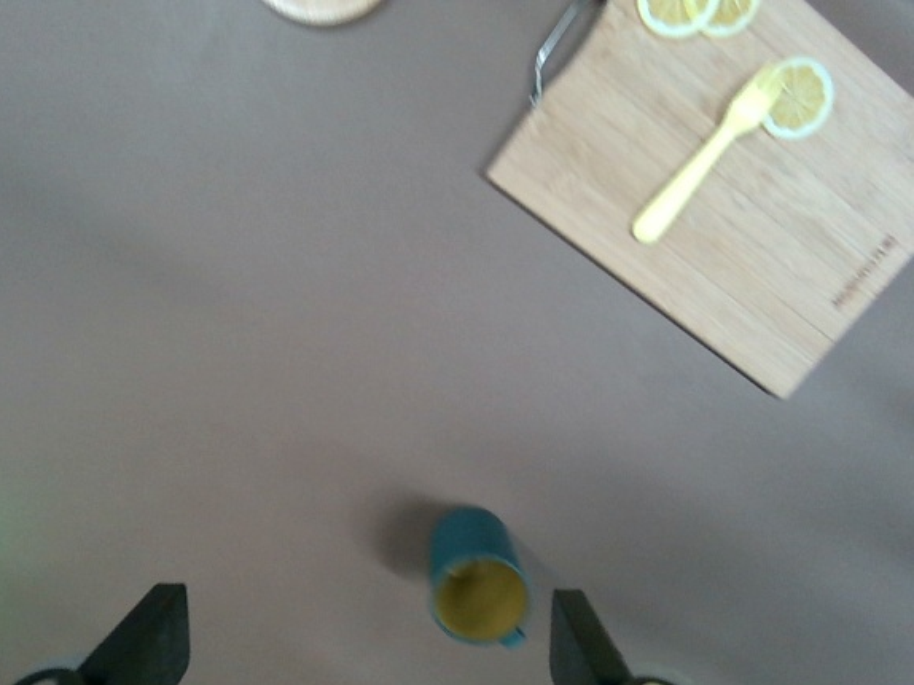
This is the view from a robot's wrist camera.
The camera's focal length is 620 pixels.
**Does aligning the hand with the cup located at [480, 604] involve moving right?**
Yes.

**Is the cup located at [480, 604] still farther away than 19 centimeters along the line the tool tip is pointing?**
Yes.

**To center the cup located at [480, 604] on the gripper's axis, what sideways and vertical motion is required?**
Right 7.1 centimeters, down 15.8 centimeters.

